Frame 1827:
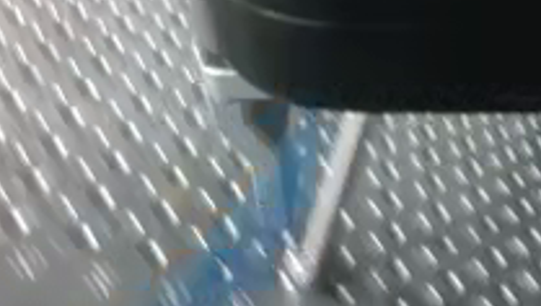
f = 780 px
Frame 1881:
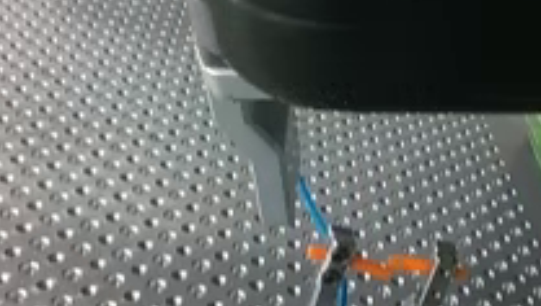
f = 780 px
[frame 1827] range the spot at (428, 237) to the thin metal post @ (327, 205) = 6.3 centimetres
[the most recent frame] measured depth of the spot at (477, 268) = 46.4 centimetres
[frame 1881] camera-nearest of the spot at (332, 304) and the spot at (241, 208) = the spot at (332, 304)
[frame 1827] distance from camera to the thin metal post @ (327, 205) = 24.2 centimetres
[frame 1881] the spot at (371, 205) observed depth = 50.3 centimetres
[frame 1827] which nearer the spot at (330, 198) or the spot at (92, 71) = the spot at (330, 198)
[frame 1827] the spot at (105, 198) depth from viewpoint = 26.2 centimetres
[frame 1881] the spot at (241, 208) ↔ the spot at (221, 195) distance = 1.5 centimetres
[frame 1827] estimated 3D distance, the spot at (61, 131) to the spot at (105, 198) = 3.8 centimetres
